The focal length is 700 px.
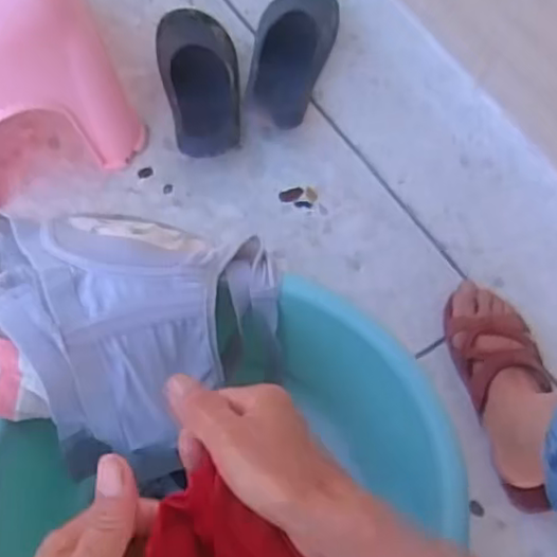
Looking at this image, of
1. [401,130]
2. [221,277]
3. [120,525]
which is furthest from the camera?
[401,130]

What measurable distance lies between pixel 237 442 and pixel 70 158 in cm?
64.7

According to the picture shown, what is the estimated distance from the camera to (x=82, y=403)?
0.464 metres

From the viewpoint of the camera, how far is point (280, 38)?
89.4 cm

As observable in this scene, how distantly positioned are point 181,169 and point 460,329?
0.397 metres

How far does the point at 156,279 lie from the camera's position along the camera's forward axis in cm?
47.4

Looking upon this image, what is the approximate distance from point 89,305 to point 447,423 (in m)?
0.248

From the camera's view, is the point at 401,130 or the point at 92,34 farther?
the point at 401,130

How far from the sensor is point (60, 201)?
0.873 meters

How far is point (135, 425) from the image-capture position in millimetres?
484

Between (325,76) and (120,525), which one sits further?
(325,76)

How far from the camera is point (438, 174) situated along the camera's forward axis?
0.904 metres

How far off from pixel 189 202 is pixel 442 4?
40.7cm

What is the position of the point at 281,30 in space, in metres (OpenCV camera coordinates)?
(0.003, -0.306, 0.895)

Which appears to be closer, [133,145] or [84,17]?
[84,17]

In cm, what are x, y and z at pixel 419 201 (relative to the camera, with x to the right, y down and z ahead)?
(17.6, -9.5, 88.9)

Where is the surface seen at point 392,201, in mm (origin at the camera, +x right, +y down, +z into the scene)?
(142, -95, 890)

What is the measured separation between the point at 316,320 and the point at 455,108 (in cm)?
54.9

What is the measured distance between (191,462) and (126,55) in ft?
2.398

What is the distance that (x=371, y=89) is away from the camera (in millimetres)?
959

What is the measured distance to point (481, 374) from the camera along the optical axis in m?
0.734

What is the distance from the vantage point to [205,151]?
2.824ft

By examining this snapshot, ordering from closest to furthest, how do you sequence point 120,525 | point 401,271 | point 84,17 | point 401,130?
point 120,525 < point 84,17 < point 401,271 < point 401,130
